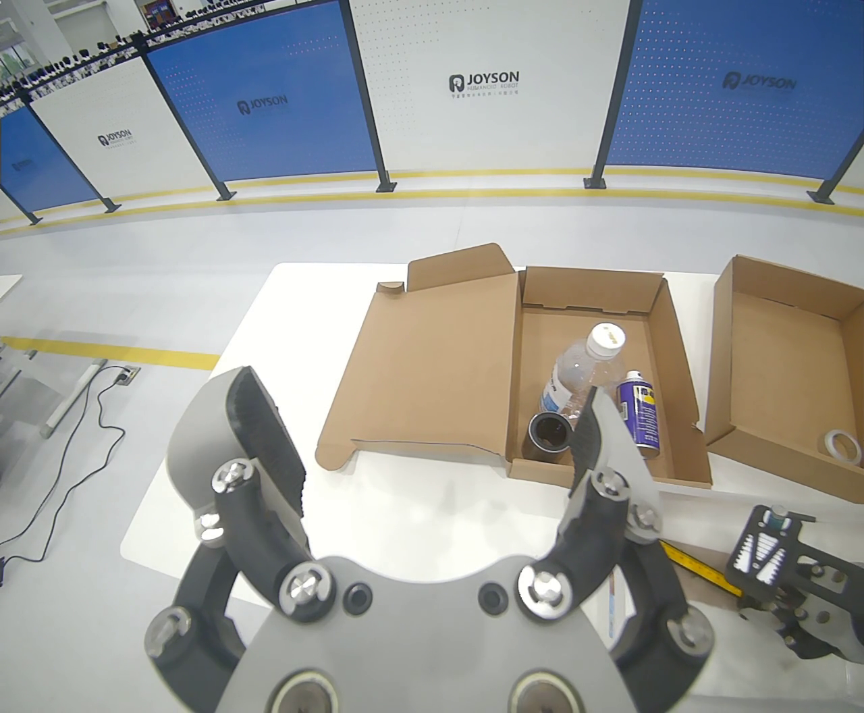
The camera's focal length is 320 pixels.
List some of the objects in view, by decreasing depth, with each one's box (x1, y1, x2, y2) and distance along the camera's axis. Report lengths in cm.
open cardboard box: [316, 244, 711, 487], 46.6 cm
blue spray can: [618, 371, 660, 458], 39.8 cm
black cylindrical cup: [522, 412, 572, 463], 37.8 cm
yellow measuring stick: [661, 541, 743, 598], 33.6 cm
clear plastic bottle: [540, 323, 626, 425], 31.1 cm

